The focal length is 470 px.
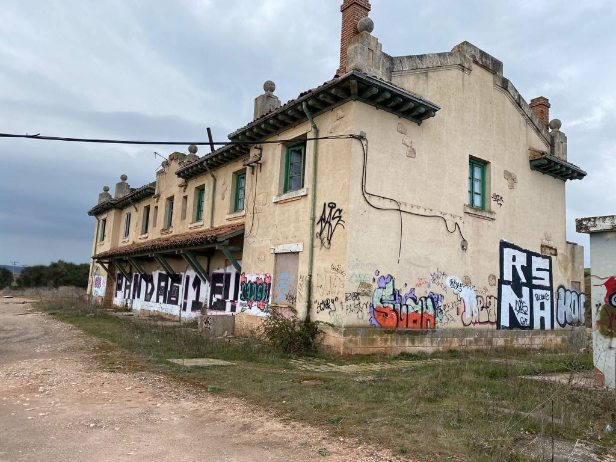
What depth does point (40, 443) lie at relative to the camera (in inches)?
165

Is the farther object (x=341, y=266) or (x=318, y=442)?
(x=341, y=266)

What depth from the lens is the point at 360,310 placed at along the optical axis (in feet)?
32.5

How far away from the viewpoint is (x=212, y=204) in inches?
645

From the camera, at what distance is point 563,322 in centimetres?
1445

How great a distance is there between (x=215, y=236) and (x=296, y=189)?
8.80 feet

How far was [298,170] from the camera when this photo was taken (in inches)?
480

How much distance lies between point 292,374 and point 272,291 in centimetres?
414

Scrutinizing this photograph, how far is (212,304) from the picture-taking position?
1520 centimetres

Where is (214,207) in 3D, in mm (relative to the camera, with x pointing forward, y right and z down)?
(16328, -3235, -801)

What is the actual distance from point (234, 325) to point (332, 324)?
403 cm

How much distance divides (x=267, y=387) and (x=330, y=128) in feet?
20.8

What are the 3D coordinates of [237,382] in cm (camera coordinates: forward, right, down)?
(688, -102, 221)

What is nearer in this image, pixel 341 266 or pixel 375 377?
pixel 375 377

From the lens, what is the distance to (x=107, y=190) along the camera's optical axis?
2842 cm

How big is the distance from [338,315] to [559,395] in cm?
470

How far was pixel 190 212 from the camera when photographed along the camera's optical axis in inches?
711

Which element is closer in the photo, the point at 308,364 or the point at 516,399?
the point at 516,399

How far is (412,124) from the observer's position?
37.2 feet

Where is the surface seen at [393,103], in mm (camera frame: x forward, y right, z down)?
(10633, 1917, -2879)

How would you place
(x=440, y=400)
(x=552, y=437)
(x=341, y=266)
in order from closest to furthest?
1. (x=552, y=437)
2. (x=440, y=400)
3. (x=341, y=266)

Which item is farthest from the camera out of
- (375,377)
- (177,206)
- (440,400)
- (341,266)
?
(177,206)

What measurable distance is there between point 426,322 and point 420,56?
254 inches
